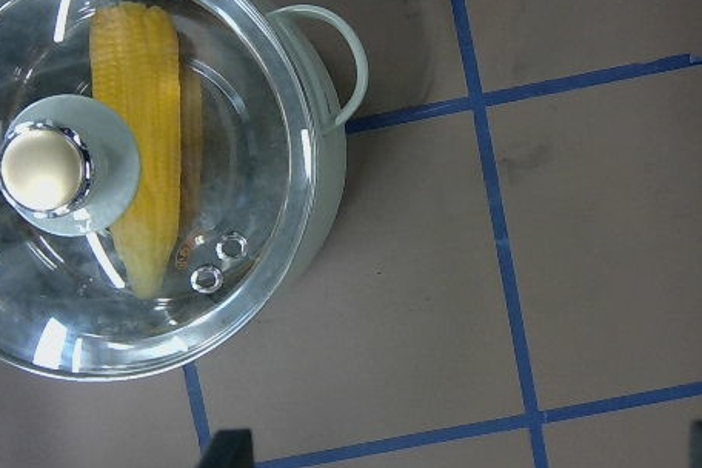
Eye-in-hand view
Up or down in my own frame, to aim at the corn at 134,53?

up

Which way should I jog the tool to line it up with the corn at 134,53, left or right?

left

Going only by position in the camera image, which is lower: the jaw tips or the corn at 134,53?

the jaw tips

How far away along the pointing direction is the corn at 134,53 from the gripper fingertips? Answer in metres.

~0.266 m

